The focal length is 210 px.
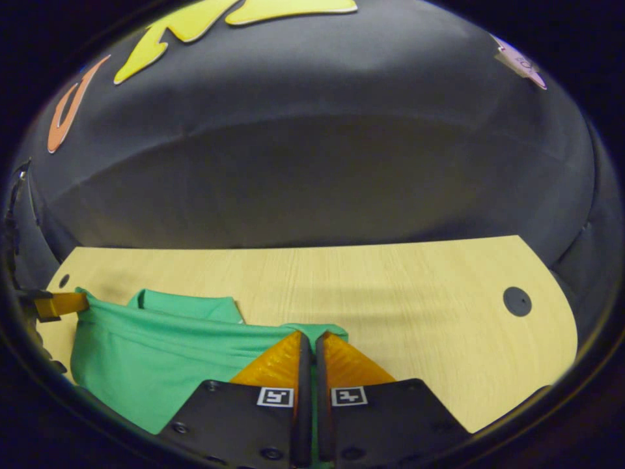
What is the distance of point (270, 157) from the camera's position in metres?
0.202

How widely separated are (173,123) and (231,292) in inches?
9.22

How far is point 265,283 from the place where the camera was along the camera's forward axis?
0.230 metres

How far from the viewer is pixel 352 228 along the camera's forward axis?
0.270 m

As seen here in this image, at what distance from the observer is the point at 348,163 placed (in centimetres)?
20.7

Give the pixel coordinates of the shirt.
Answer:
[153,358]

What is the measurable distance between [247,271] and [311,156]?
172 millimetres

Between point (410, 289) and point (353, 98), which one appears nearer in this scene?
point (353, 98)

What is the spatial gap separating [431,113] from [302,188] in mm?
178

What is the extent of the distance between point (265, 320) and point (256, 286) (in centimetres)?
5.3

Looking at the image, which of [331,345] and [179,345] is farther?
[179,345]

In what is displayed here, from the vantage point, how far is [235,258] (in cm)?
27.3

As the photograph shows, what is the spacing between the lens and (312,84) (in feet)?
0.488

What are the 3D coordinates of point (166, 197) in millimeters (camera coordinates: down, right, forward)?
(-59, -196, 227)

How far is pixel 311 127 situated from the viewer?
7.11 inches

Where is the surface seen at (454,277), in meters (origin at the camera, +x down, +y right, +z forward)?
(0.059, 0.176, 0.210)

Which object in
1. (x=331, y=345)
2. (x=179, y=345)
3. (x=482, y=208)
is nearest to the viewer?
(x=331, y=345)

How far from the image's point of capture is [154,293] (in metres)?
0.200
